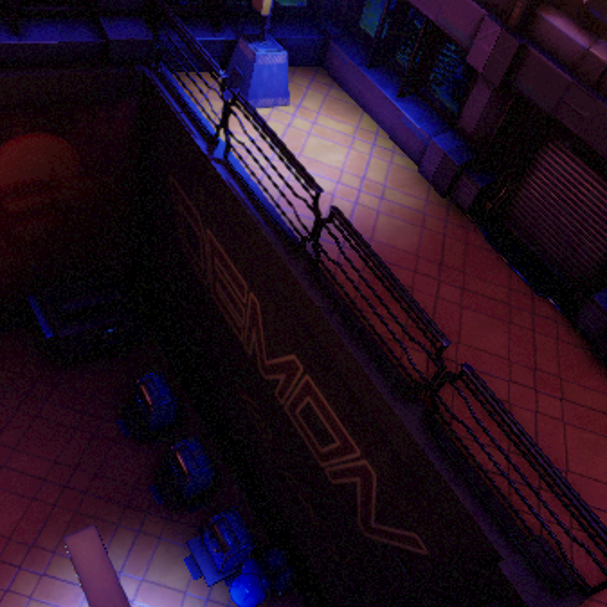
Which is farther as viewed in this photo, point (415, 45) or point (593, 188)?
point (415, 45)

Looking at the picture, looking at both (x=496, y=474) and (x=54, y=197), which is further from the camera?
(x=54, y=197)

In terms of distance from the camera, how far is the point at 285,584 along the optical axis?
1081 centimetres

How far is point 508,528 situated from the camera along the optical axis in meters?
6.54

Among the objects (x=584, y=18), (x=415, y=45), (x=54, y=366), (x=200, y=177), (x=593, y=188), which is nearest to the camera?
(x=584, y=18)

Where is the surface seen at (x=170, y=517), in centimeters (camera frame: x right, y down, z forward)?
(-280, 455, 1173)

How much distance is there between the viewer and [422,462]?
725 centimetres

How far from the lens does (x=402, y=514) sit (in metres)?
7.95

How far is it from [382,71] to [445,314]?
636 cm

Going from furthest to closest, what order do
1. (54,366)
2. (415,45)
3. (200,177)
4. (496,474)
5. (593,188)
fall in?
(54,366) → (415,45) → (200,177) → (593,188) → (496,474)

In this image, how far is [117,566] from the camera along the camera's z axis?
10827mm

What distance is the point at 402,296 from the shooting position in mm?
7185

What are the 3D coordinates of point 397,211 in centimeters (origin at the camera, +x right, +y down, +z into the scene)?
(179, -166, 1118)

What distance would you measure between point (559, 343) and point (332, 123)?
658 cm

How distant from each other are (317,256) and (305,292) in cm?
56

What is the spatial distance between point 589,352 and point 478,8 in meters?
6.14

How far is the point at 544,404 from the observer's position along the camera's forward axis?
8.63 m

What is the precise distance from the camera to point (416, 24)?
12.6 meters

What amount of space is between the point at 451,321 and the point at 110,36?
805 centimetres

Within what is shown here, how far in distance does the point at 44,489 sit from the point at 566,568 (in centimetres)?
993

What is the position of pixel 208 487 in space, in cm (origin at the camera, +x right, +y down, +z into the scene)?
(-205, 400, 1207)

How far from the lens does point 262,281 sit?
389 inches

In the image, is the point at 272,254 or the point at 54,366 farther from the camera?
the point at 54,366
